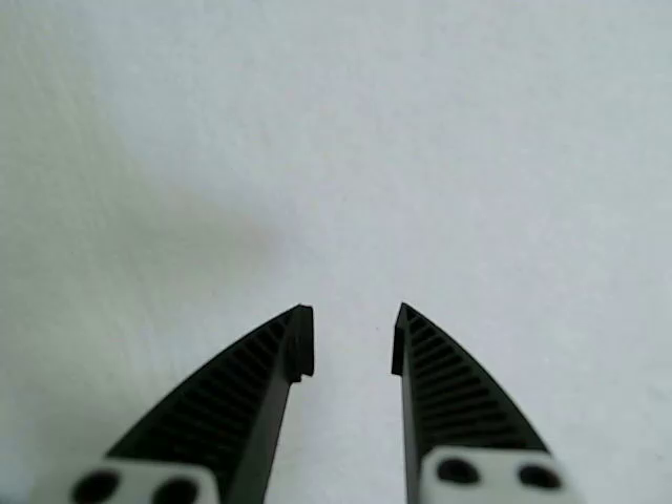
### What depth does the camera see the bare white table at [420, 126] at? Tell me briefly.
6.7 in.

### camera to point [368, 320] distance pls
Tell me briefly.
7.2 in from the camera.

### How much is the distance from the bare white table at [420, 126] to point [193, 307]? Tell me briefly.
Estimated: 4.3 in.

